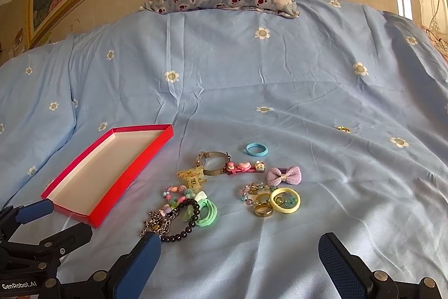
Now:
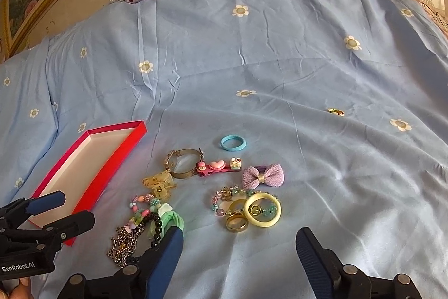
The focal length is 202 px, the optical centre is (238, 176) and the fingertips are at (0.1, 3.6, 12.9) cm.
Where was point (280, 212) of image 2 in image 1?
[299, 203]
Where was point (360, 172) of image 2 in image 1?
[362, 177]
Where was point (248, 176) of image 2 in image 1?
[272, 175]
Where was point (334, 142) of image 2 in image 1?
[341, 153]
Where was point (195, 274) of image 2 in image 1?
[231, 246]
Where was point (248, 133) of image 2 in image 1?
[269, 143]
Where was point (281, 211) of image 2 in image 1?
[300, 201]
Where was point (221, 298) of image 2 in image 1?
[255, 264]
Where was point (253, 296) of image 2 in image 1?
[281, 263]
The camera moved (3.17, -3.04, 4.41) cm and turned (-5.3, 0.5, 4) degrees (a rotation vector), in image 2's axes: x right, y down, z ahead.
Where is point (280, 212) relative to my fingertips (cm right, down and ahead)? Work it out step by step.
Same point in image 1: (299, 203)
Lens distortion: small
Corrected for the turn = (299, 203) rotated by (5.3, -0.5, -4) degrees = (298, 180)
Disparity in y = 180 − 212 = -32 px
Pixels from centre = 180 − 176 = 4 px
Depth = (focal length × move down − pixels from centre × move ahead) / disparity = (202 × (-3.04) − 4 × 4.41) / (-32) = (-614.08 − 17.64) / (-32) = -631.72 / (-32) = 19.7 cm
Right of the camera ≈ 4.2 cm
Down from the camera ≈ 3.7 cm
From the fingertips = (right, down, depth) − fingertips = (4.2, 3.7, 19.7) − (0.1, 3.6, 12.9) = (4.1, 0.1, 6.8) cm
Between the fingers? no
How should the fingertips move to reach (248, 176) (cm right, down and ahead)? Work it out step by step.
Same point in image 1: (272, 175)
Lens distortion: small
Corrected for the turn = (272, 175) rotated by (5.3, -0.5, -4) degrees = (270, 154)
Disparity in x = 270 − 248 = 22 px
Pixels from centre = 270 − 238 = 32 px
Depth = (focal length × move right − pixels from centre × move ahead) / disparity = (202 × 3.17 − 32 × 4.41) / 22 = (640.34 − 141.12) / 22 = 499.22 / 22 = 22.7 cm
Right of the camera = (x − centre x) × depth / focal length = (248 − 238) × 22.7 / 202 = 1.1 cm
Down from the camera = (y − centre y) × depth / focal length = (176 − 176) × 22.7 / 202 = 0.0 cm
From the fingertips = (right, down, depth) − fingertips = (1.1, 0.0, 22.7) − (0.1, 3.6, 12.9) = (1.0, -3.6, 9.8) cm
Between the fingers? no
